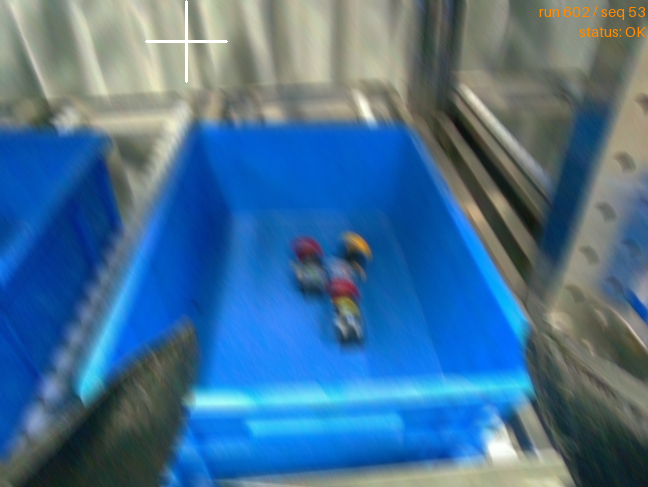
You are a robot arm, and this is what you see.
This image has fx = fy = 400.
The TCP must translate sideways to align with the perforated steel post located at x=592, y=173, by 23 cm to the right.
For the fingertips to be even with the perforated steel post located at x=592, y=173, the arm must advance 27 cm.
